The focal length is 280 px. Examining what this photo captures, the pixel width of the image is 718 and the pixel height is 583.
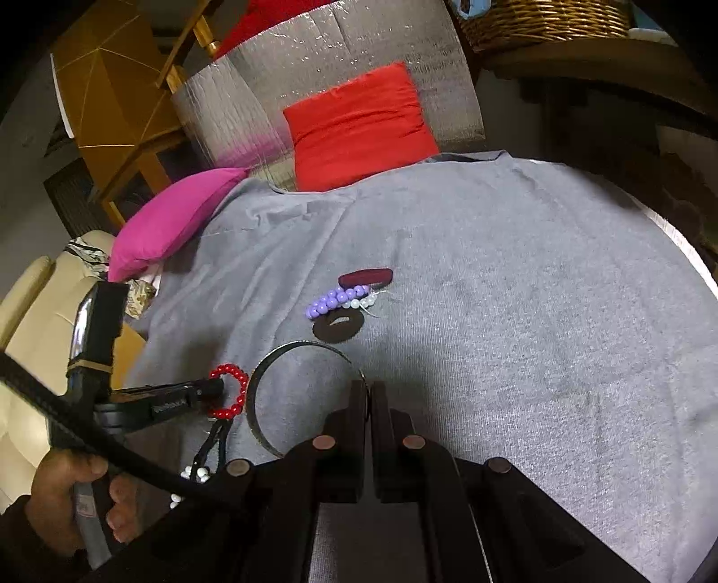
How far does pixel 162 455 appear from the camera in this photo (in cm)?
20.7

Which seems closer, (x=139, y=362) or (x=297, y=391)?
(x=297, y=391)

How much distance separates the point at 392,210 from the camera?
38.0cm

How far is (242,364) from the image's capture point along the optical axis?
0.252 m

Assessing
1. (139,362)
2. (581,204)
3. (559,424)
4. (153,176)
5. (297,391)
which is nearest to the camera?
(559,424)

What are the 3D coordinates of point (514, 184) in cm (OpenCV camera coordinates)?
(22.0, -19.3, 32.7)

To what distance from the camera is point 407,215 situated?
1.165 ft

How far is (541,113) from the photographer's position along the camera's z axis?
1.856 ft

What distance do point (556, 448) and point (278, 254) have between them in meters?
0.417

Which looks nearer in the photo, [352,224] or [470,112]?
[352,224]

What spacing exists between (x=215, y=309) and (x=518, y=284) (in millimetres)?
381

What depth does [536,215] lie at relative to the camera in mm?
261

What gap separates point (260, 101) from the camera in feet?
2.211

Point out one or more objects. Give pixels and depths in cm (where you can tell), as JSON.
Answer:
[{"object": "thin dark bangle", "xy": [265, 372]}, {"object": "pink cushion", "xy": [175, 215], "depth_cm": 48.4}, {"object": "flat dark ring", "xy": [337, 330]}, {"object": "red cushion", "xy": [359, 126], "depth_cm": 61.8}, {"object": "purple bead bracelet", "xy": [334, 301]}]

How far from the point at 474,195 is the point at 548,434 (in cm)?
32.5

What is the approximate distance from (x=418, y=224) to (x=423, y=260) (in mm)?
82

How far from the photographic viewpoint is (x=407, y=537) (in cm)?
11.3

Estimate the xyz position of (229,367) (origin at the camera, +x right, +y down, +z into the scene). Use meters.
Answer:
(-0.130, 0.050, 0.244)
